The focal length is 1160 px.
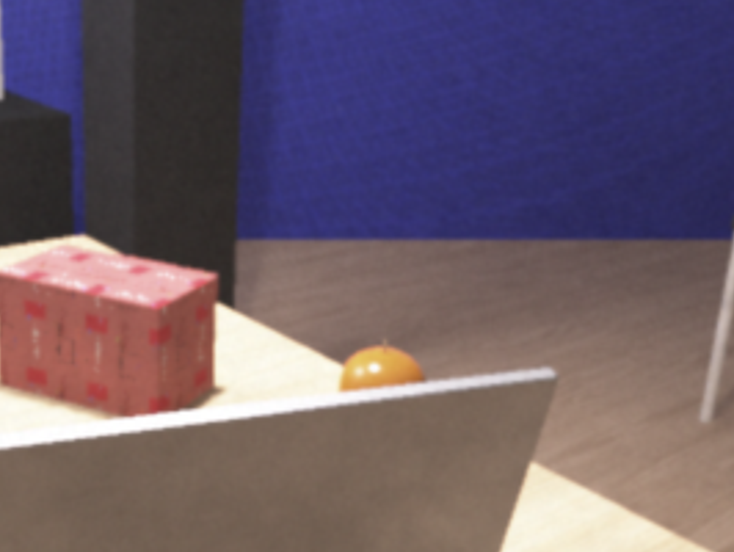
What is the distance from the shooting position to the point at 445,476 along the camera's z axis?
52.6 centimetres

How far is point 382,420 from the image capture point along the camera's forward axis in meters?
0.49

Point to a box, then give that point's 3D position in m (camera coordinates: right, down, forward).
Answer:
(106, 329), at (-0.198, 0.042, 0.884)

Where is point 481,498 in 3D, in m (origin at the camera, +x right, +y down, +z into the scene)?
(0.055, 0.106, 0.546)

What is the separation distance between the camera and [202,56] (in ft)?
6.90

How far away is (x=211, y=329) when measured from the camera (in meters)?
0.94

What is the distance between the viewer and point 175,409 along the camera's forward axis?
2.994 ft

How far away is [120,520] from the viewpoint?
0.46m

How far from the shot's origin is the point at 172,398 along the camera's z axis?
35.63 inches

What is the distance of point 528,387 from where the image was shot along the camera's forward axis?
1.690 feet
